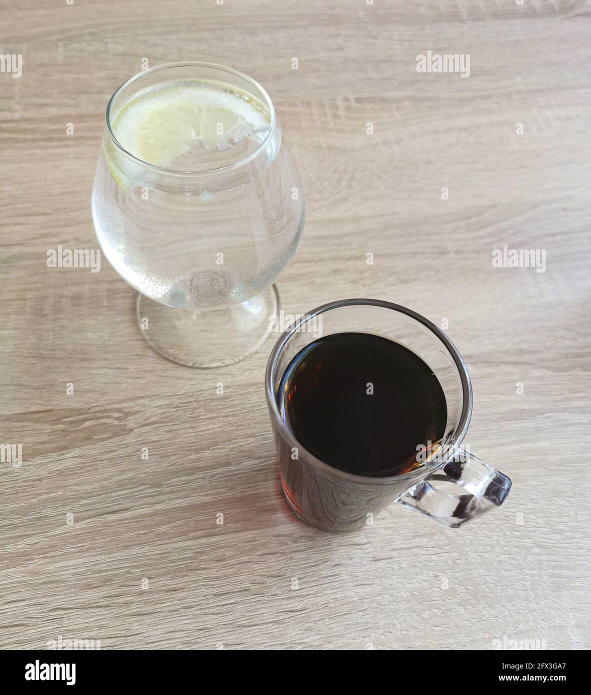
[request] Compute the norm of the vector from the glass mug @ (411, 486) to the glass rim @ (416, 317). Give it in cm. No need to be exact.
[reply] 7 cm
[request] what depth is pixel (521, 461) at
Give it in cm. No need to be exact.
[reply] 43 cm
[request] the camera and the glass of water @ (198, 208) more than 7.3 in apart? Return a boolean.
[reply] true
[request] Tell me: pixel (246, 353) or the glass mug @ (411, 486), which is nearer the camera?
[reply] the glass mug @ (411, 486)
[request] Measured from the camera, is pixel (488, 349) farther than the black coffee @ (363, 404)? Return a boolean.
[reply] true
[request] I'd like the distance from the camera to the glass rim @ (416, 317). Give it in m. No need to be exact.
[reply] 0.39 m
